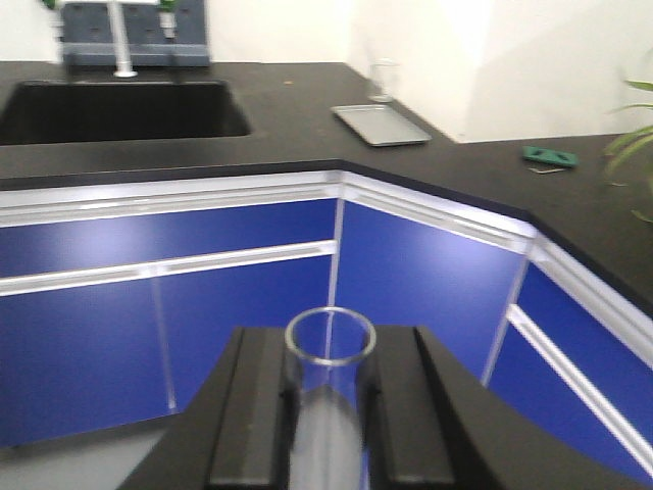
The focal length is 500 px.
1. As seen in the photo, which lies farther from the camera: the spot at (433,267) or the spot at (104,108)?
The spot at (104,108).
2. Quick one: depth of the spot at (274,183)?
98.6 cm.
3. Please determine how far apart the spot at (12,188) and the spot at (104,108) are.
54.3 cm.
4. Between the spot at (323,99) and the spot at (628,123), what's the distance?
75.2 cm.
5. Please tell me whether the spot at (628,123) or the spot at (102,260) is farther from the camera.
The spot at (628,123).
